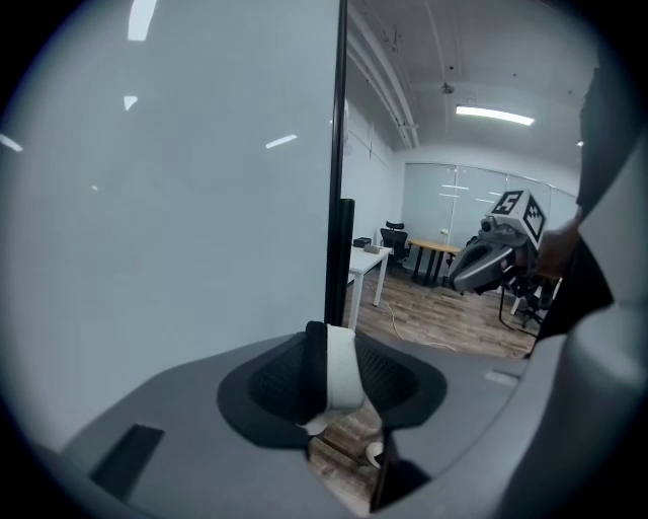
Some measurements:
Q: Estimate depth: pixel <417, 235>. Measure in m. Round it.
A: Around 3.0 meters
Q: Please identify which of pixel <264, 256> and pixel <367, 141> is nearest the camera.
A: Pixel <264, 256>
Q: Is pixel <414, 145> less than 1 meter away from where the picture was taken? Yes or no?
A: No
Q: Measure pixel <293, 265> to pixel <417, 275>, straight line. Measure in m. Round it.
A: Around 3.4 meters
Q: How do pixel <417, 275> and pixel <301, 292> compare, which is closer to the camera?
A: Pixel <301, 292>
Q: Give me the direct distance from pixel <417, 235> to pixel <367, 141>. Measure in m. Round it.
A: Around 2.2 meters
